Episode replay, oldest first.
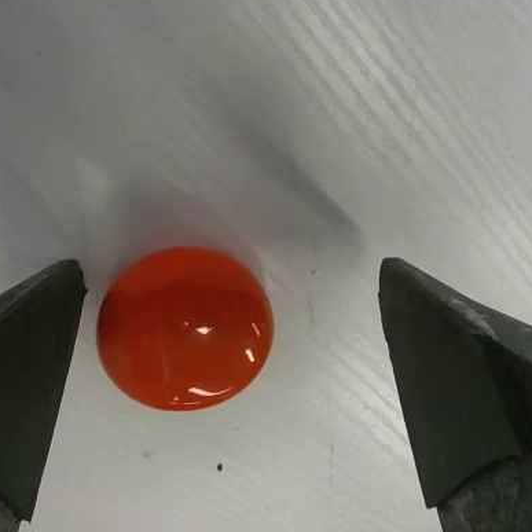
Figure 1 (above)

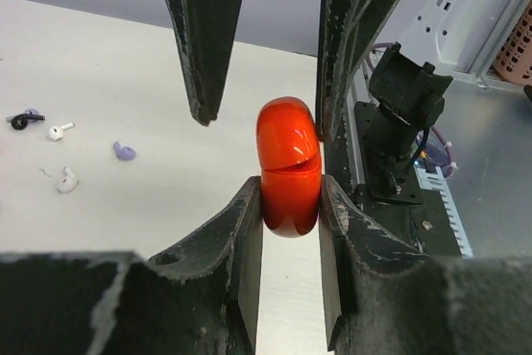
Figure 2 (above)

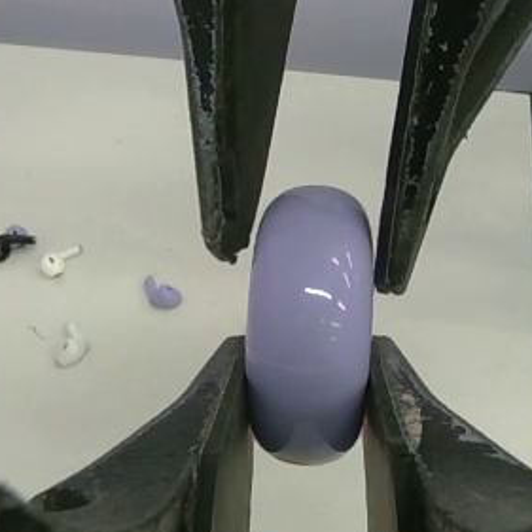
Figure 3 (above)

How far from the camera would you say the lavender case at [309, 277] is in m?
The estimated depth of the lavender case at [309, 277] from the camera is 0.116 metres.
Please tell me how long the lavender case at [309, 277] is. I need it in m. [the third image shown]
The actual length of the lavender case at [309, 277] is close to 0.046 metres.
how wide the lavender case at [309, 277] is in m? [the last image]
Side to side, the width of the lavender case at [309, 277] is about 0.020 metres.
